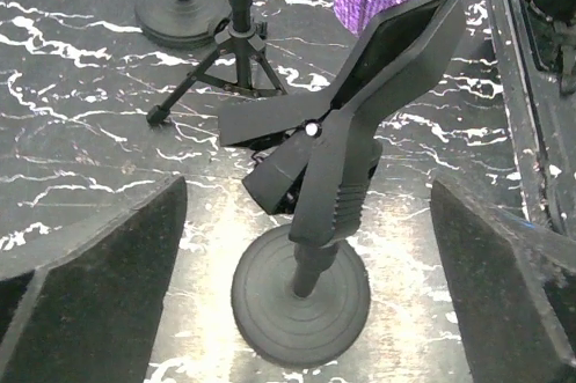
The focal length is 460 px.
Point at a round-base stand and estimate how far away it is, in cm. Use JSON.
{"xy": [294, 331], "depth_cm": 34.6}
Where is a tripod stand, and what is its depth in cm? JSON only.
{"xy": [241, 36], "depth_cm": 36.3}
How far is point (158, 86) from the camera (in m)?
0.450
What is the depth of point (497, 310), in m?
0.098
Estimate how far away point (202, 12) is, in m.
0.485
